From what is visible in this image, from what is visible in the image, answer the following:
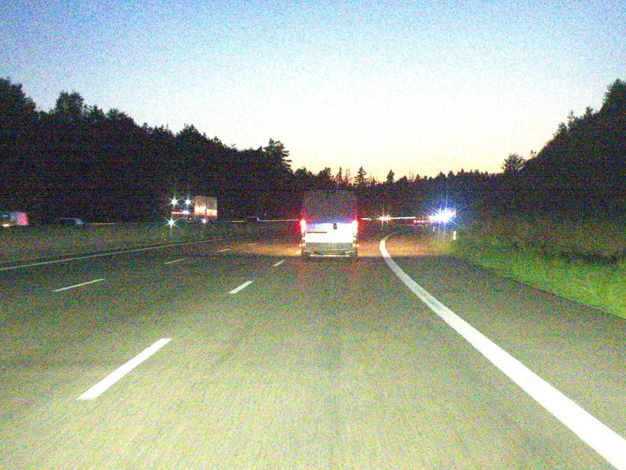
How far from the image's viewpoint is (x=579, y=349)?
17742 millimetres

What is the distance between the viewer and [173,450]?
9856 mm

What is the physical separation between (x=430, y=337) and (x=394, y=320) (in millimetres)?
3374

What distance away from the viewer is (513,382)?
14.1 meters

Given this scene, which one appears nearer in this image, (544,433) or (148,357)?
(544,433)

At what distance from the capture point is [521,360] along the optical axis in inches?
641

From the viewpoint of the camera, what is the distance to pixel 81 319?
22.0 meters

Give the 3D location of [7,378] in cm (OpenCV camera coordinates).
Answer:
(-286, 133, 1406)

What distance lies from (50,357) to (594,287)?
15786 millimetres

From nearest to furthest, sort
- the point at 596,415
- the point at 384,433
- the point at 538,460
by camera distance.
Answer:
the point at 538,460, the point at 384,433, the point at 596,415

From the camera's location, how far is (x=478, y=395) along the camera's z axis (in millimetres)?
13130

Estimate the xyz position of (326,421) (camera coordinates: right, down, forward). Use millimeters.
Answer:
(101, 1401, 11339)

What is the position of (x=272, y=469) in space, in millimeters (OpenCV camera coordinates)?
(-248, 1417, 9129)

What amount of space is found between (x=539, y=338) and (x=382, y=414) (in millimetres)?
8098

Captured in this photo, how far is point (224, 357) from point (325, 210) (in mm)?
34830

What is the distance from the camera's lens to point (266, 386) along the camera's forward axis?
44.8ft

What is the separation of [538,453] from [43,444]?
130 inches

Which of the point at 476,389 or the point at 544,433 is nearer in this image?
the point at 544,433

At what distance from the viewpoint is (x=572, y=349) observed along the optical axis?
57.9 feet

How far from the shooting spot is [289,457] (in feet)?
31.5

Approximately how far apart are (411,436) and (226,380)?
3715mm

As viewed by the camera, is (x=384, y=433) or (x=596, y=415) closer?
(x=384, y=433)

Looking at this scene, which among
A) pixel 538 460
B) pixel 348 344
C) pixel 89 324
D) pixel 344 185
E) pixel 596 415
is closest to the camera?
pixel 538 460
